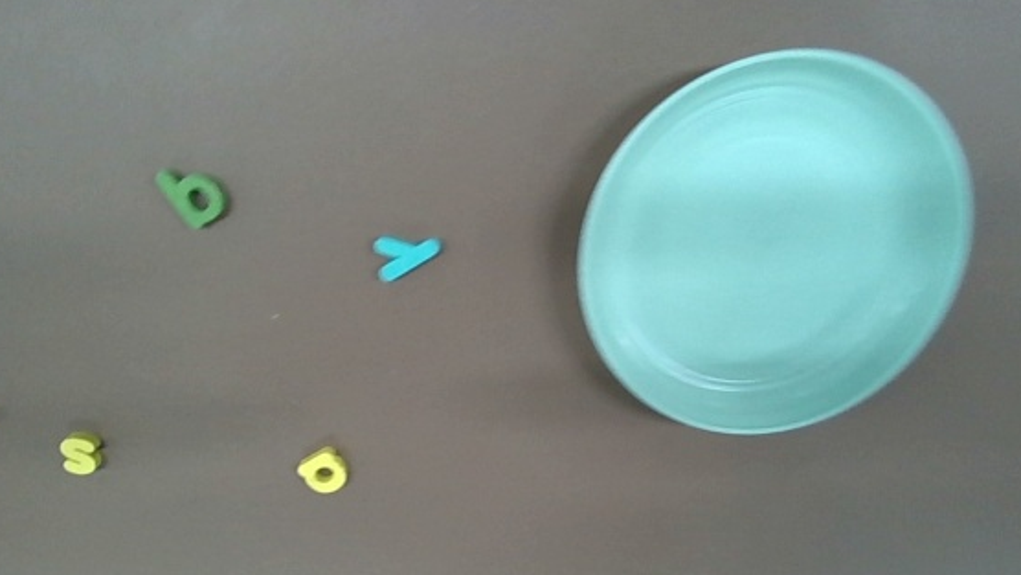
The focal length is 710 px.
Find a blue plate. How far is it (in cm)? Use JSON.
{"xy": [775, 241], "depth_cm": 37.9}
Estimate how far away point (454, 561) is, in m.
0.459
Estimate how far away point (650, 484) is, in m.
0.440
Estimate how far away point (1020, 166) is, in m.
0.370
